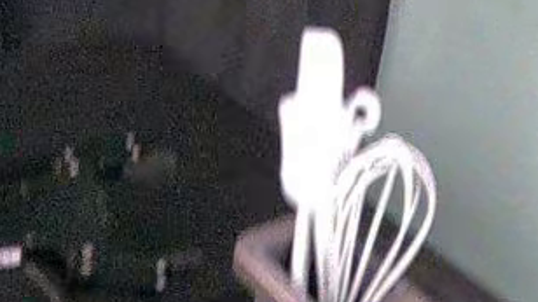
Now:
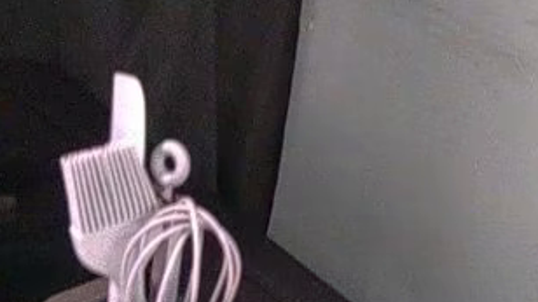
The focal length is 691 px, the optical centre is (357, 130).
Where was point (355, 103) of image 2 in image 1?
[441, 85]
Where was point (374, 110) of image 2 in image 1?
[461, 92]
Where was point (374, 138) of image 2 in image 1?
[460, 119]
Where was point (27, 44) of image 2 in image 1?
[137, 24]
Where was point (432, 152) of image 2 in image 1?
[518, 132]
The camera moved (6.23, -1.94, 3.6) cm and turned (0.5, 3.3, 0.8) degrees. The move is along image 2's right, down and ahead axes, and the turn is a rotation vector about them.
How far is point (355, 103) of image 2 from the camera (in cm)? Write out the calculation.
Same point in image 1: (441, 85)
Lens distortion: small
Corrected for the turn = (441, 85) rotated by (-0.5, -3.3, -0.8) degrees = (400, 90)
Parallax in x = 400 − 355 = 45 px
Pixels from centre = 400 − 357 = 43 px
Depth = (focal length × move right − pixels from centre × move ahead) / parallax = (691 × 6.23 − 43 × 3.6) / 45 = (4304.93 − 154.8) / 45 = 4150.13 / 45 = 92.2 cm
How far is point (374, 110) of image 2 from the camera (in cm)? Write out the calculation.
Same point in image 1: (461, 92)
Lens distortion: small
Corrected for the turn = (461, 92) rotated by (-0.5, -3.3, -0.8) degrees = (420, 97)
Parallax in x = 420 − 374 = 46 px
Pixels from centre = 420 − 357 = 63 px
Depth = (focal length × move right − pixels from centre × move ahead) / parallax = (691 × 6.23 − 63 × 3.6) / 46 = (4304.93 − 226.8) / 46 = 4078.13 / 46 = 88.7 cm
